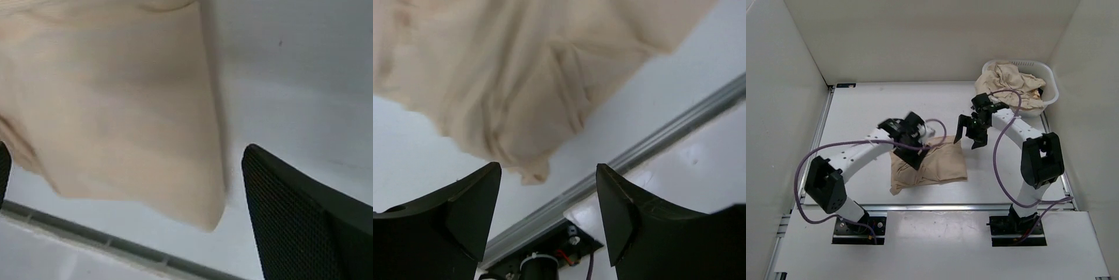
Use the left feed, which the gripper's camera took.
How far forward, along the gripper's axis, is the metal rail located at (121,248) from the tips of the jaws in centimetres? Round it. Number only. 6
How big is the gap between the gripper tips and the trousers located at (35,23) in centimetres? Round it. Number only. 11
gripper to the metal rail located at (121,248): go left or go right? left
